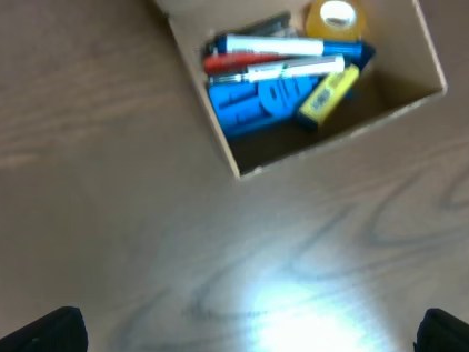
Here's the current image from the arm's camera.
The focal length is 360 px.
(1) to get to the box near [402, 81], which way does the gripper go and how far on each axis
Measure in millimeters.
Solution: right 150; up 22; forward 293
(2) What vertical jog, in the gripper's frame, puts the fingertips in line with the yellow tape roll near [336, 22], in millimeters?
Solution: up 74
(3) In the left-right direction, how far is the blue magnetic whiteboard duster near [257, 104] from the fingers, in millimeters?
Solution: right 9
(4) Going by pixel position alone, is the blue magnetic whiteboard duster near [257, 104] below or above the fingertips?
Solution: Above
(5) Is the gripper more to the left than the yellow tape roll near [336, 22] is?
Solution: Yep
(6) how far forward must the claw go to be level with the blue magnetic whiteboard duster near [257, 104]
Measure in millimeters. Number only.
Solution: 295
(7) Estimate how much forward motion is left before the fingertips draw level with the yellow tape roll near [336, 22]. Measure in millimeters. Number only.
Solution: 330
